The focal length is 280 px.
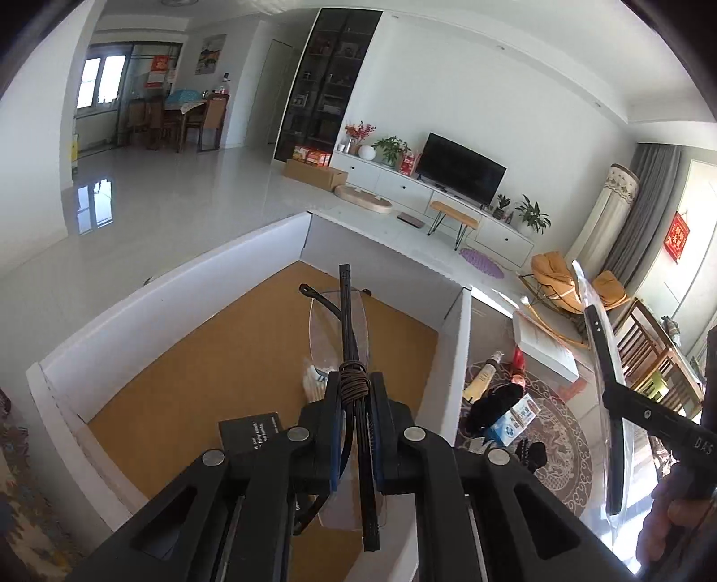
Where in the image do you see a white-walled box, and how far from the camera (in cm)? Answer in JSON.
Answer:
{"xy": [170, 308], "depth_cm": 26.8}

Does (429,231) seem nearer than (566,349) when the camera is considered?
No

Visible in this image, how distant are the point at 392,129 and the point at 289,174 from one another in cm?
129.0

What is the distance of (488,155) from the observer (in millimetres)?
2322

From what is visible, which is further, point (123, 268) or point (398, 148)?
point (398, 148)

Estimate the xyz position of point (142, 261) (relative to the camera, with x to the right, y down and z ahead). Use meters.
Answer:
(-1.229, -0.294, 1.271)

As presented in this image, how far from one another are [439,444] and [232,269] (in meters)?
0.34

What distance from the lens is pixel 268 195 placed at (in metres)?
2.39

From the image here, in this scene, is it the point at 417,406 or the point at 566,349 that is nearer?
the point at 417,406

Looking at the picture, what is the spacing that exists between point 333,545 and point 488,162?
10.330 feet

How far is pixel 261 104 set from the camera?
3476 millimetres

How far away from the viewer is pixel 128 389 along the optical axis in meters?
0.22

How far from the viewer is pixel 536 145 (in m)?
2.03

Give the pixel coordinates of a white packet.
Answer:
(313, 380)

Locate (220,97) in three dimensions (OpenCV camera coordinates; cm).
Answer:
(-196.5, -322.3, 287.4)

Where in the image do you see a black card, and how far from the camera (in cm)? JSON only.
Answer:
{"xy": [251, 430], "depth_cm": 21.1}

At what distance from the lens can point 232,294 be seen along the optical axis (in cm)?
36.7

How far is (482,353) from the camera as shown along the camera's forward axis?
0.47 m

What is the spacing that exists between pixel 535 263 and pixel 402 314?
2.08 meters

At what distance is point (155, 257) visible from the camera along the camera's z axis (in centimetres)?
133.1
